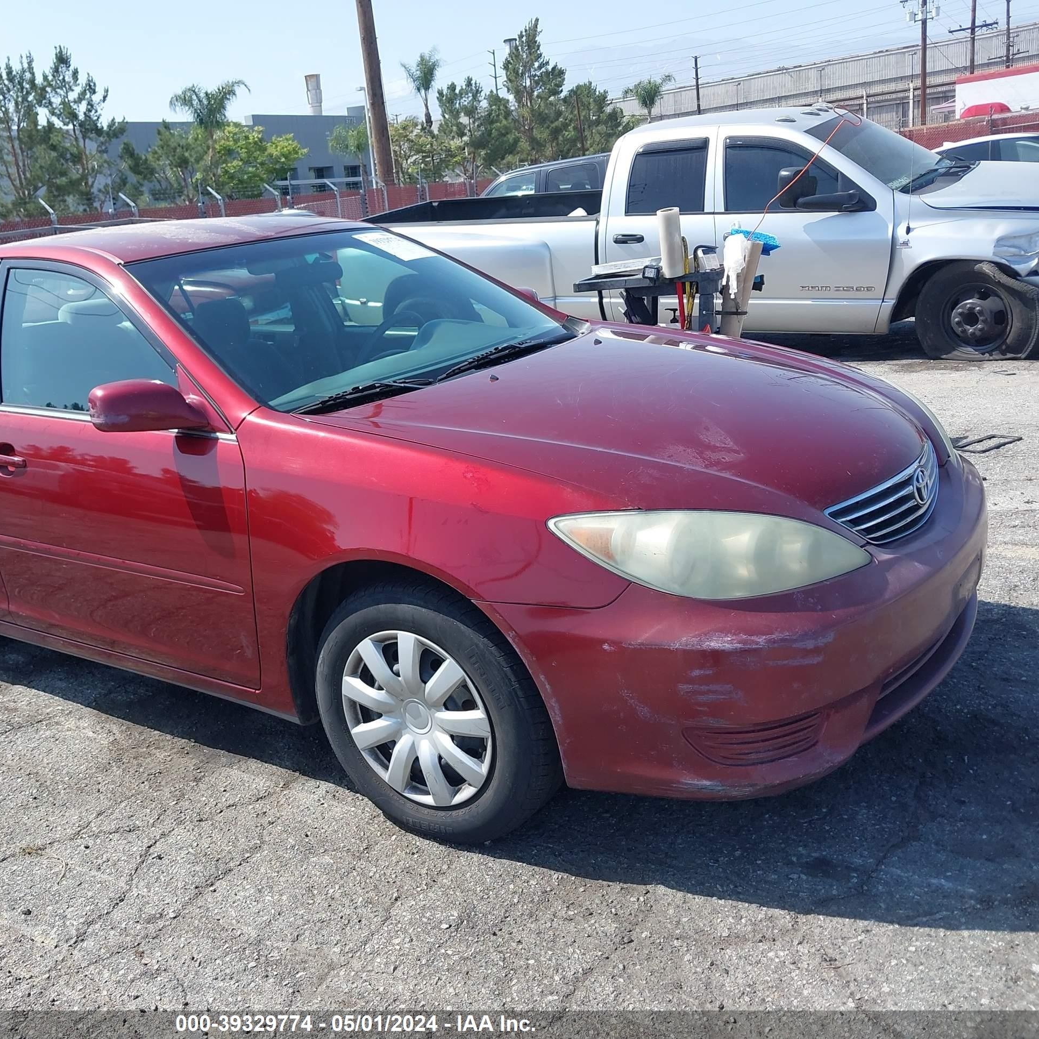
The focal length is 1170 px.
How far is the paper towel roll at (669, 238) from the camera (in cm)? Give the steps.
Edge pixels: (668, 207), (674, 278)
True span ≈ 34.8 cm
Apparent span = √((674 - 668)² + (278 - 207)²) = 71 px
Depth = focal length · true span / apparent span = 1170 · 34.8 / 71 = 573.5 cm
